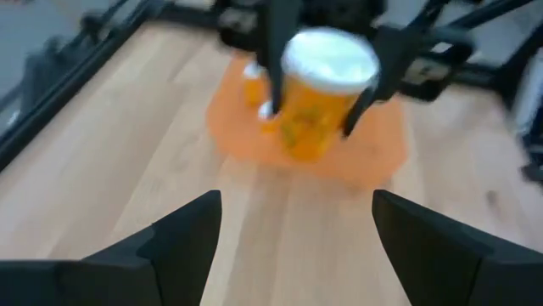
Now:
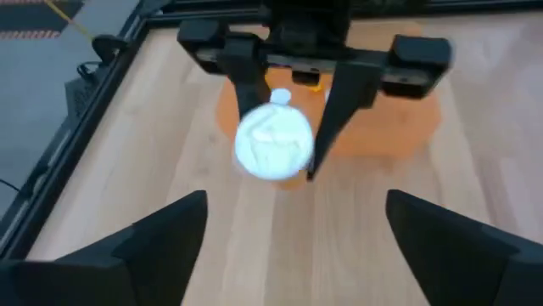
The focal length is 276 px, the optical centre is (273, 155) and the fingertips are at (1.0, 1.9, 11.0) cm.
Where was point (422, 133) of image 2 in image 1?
[388, 167]
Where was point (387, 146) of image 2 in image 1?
[356, 176]
